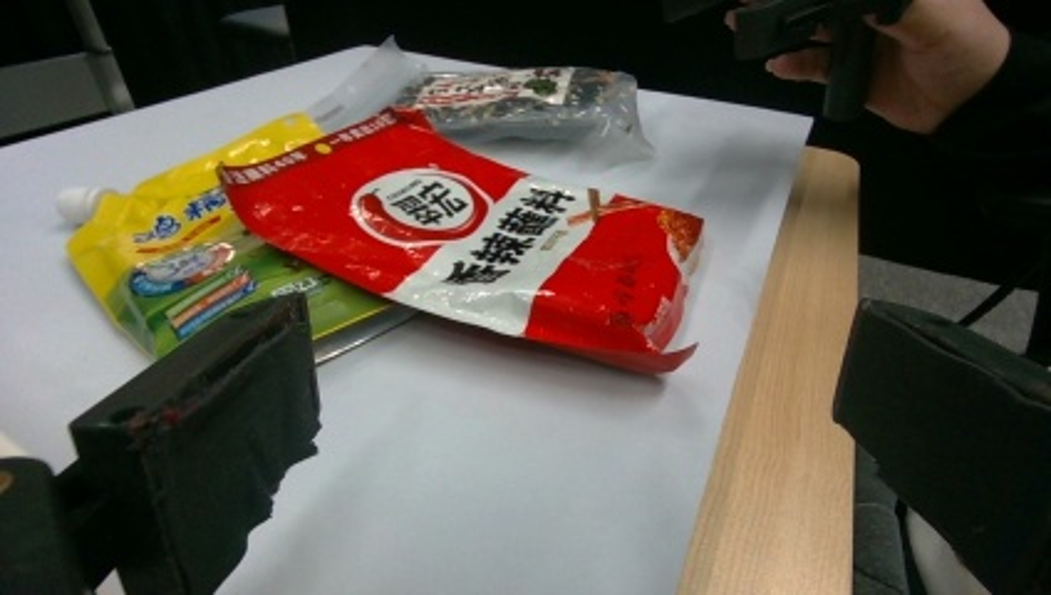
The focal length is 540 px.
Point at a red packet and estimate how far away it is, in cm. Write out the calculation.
Location: (546, 261)
Endpoints: (279, 158), (682, 309)
Span in pixels = √((682 − 279)² + (309 − 158)²) = 430 px
Actual span ≈ 20.5 cm
Distance = focal length × actual span / span in pixels = 540 × 20.5 / 430 = 25.7 cm
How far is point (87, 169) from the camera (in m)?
0.356
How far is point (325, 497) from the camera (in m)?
0.173
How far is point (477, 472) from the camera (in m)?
0.182
